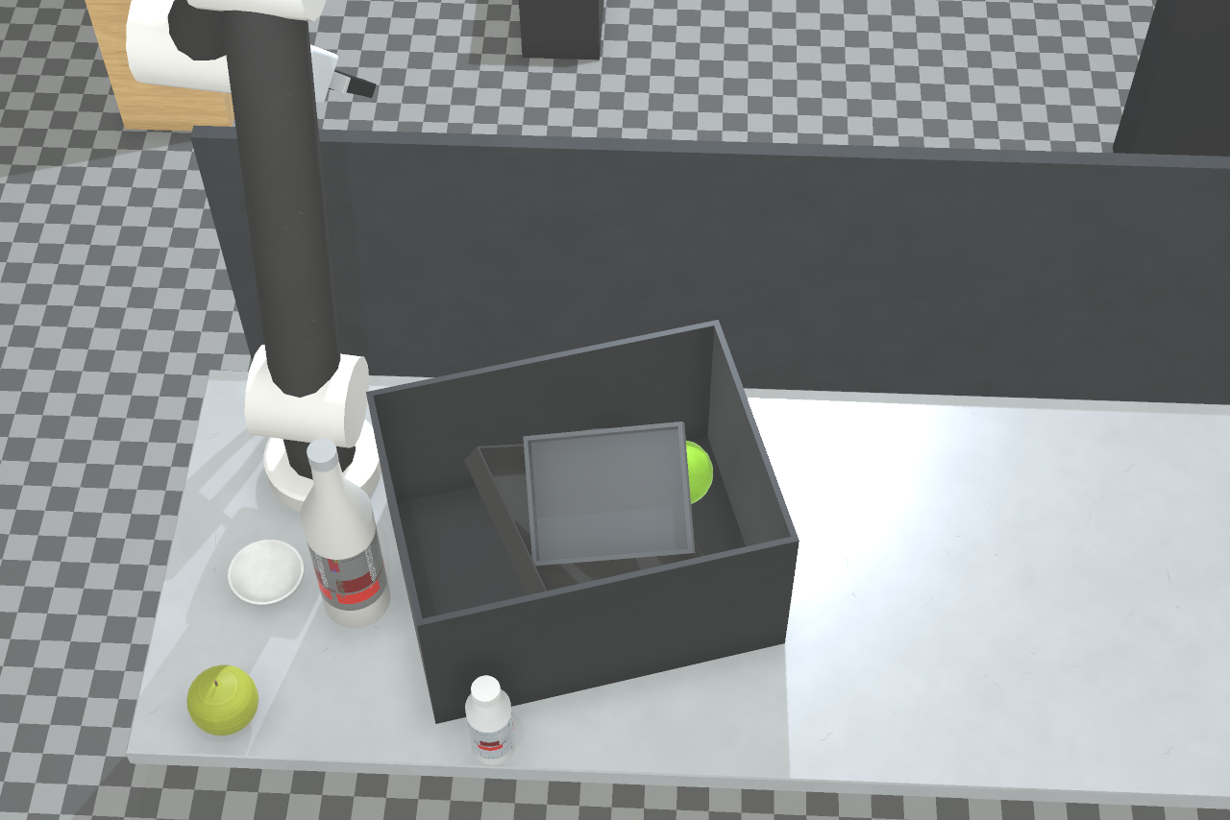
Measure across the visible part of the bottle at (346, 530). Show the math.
Real span ≈ 7.5 cm
Opposite edges: (306, 541), (375, 524)
Span in pixels = √((375 − 306)² + (541 − 524)²) = 71 px
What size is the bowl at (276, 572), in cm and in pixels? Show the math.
Real span ≈ 8.6 cm
Opposite edges: (228, 572), (303, 572)
Span in pixels = 303 − 228 = 75 px
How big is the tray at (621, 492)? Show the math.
Real span ≈ 17.4 cm
Opposite edges: (528, 500), (689, 487)
Span in pixels = √((689 − 528)² + (500 − 487)²) = 162 px
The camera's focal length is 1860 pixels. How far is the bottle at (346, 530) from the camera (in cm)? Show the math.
Depth = focal length × real span ÷ span in pixels = 1860 × 7.5 ÷ 71 = 196.5 cm
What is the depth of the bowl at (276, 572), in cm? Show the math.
Depth = focal length × real span ÷ span in pixels = 1860 × 8.6 ÷ 75 = 213.3 cm
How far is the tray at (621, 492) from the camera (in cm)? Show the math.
Depth = focal length × real span ÷ span in pixels = 1860 × 17.4 ÷ 162 = 199.8 cm
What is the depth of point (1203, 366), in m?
2.499
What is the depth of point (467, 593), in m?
2.125
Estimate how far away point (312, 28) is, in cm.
372.4
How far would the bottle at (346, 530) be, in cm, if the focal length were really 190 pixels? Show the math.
Depth = focal length × real span ÷ span in pixels = 190 × 7.5 ÷ 71 = 20.1 cm
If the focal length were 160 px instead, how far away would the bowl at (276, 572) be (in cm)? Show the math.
Depth = focal length × real span ÷ span in pixels = 160 × 8.6 ÷ 75 = 18.3 cm
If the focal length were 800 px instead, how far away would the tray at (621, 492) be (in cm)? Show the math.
Depth = focal length × real span ÷ span in pixels = 800 × 17.4 ÷ 162 = 85.9 cm
